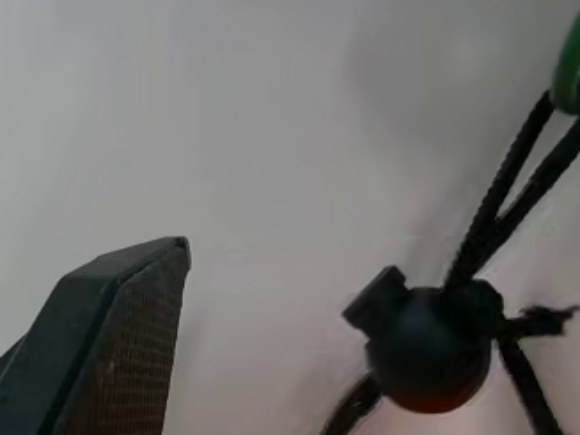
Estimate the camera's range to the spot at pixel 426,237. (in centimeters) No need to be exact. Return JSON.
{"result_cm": 14}

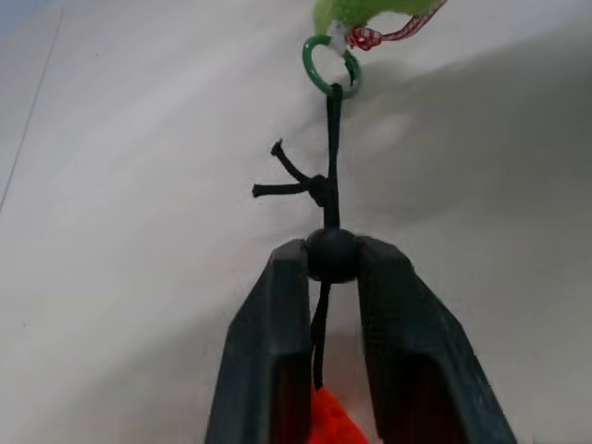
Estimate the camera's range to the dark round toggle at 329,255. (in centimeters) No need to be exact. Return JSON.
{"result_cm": 10}

